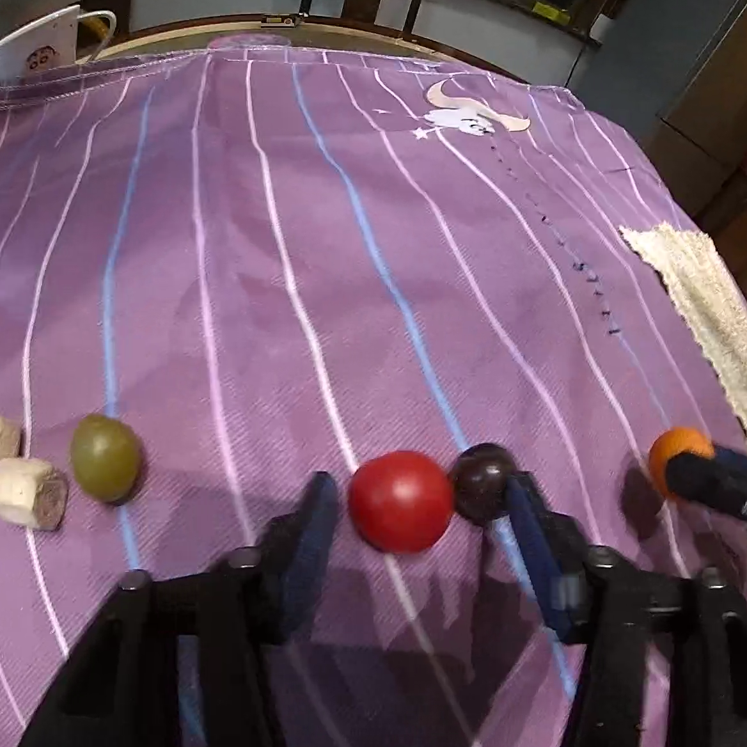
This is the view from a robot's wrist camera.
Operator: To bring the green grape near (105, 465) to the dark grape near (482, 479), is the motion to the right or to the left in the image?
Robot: right
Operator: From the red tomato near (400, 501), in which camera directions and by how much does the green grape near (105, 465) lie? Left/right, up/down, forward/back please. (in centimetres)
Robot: 8.8 cm to the left, then 0.8 cm up, then 1.9 cm back
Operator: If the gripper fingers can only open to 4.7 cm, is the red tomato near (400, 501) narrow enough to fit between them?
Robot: yep
